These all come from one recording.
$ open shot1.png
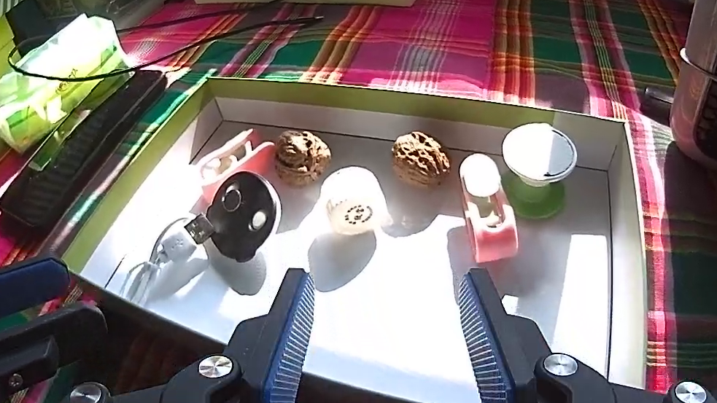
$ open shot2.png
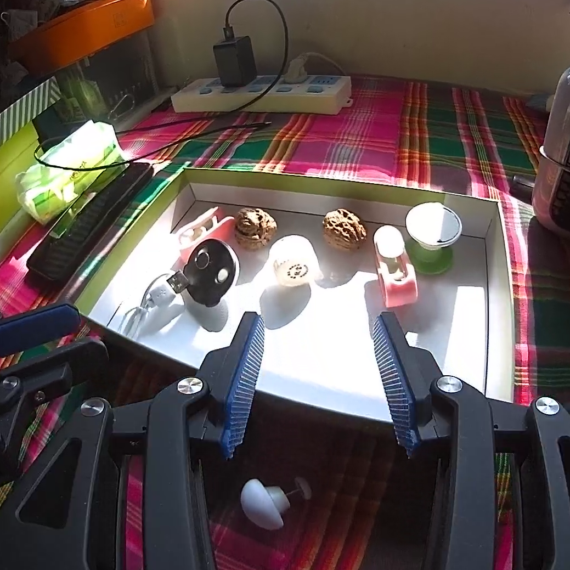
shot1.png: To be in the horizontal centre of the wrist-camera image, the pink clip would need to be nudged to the left.
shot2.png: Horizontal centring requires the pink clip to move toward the left.
